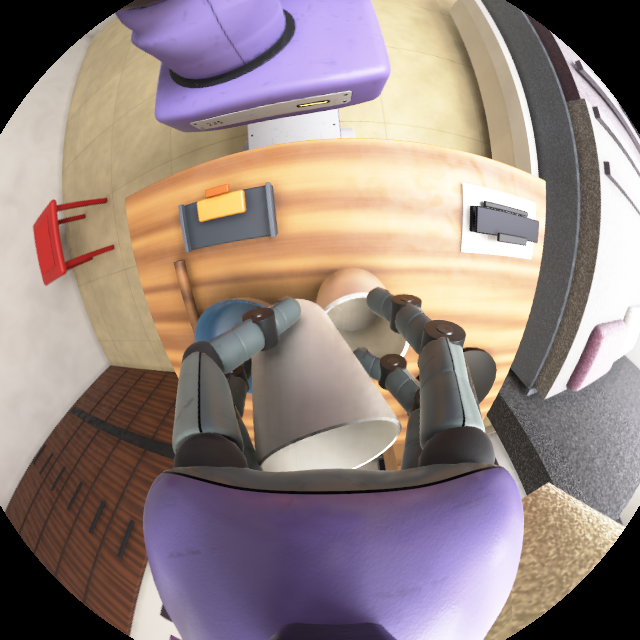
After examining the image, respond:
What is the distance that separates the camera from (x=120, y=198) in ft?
2.774

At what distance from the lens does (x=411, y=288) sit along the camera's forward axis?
10.40 inches

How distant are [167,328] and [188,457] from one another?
0.347 m

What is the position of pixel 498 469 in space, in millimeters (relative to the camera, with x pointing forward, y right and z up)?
(26, 34, -29)

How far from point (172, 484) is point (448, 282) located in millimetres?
313

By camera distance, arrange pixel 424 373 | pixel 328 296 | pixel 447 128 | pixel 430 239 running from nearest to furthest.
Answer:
pixel 424 373, pixel 328 296, pixel 430 239, pixel 447 128

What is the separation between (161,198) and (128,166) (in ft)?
4.392

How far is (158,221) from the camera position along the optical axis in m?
0.228

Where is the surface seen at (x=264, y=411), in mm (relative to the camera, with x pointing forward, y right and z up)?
(86, -23, -38)

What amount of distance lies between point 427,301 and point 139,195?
0.433 metres

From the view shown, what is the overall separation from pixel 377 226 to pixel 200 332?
0.818 ft

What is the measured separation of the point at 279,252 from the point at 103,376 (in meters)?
2.316

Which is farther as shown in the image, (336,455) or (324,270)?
(324,270)

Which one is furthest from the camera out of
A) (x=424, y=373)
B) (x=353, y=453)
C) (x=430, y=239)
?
(x=430, y=239)

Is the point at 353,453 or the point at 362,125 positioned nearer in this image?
the point at 353,453

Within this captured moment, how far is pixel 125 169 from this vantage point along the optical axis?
762 mm

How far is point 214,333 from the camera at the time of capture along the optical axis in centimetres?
28.1

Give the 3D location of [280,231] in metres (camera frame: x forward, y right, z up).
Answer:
(0.239, -0.045, 0.101)

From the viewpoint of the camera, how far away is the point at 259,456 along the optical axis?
74 millimetres

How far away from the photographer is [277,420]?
0.078m

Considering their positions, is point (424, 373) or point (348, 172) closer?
point (424, 373)

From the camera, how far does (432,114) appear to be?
0.657m

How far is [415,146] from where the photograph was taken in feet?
0.605
